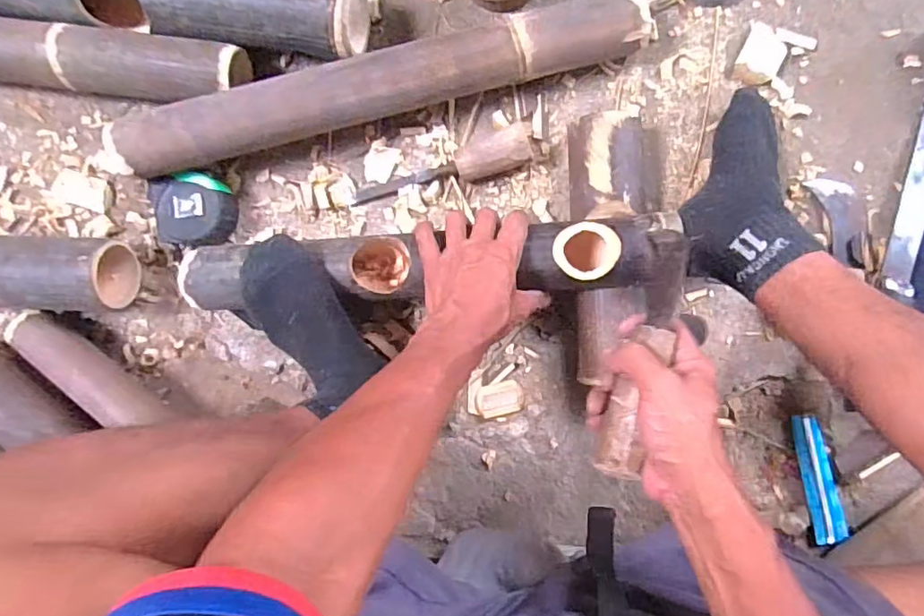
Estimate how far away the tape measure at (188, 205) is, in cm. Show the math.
Opposite edges: (153, 209), (238, 209)
Physical size ≈ 9.1 cm
Size in pixels = 238 − 153 = 85 px
Focal length ≈ 560 px
Depth = focal length × physical size ÷ size in pixels = 560 × 9.1 ÷ 85 = 60.0 cm
